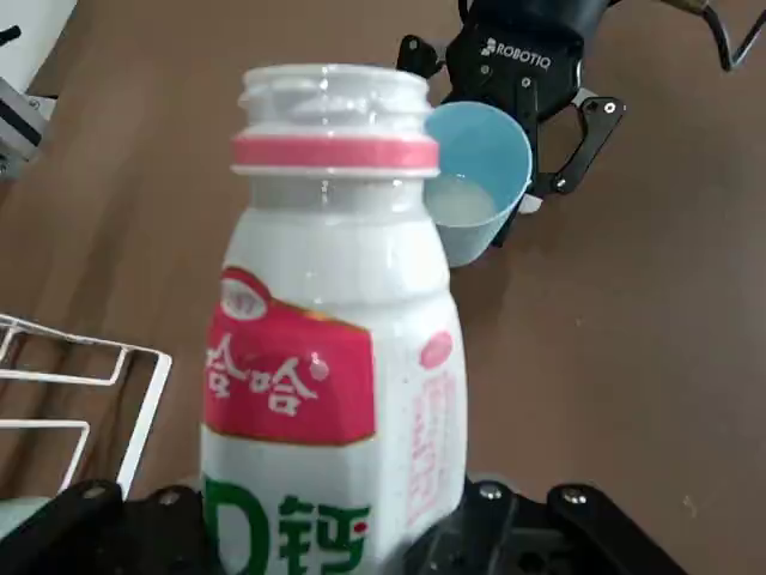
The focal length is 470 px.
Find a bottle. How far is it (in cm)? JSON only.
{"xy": [333, 425], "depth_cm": 7.9}
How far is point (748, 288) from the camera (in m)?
0.30
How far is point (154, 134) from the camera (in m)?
0.36
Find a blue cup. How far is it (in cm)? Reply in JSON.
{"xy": [485, 152], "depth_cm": 28.6}
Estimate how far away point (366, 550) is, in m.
0.08
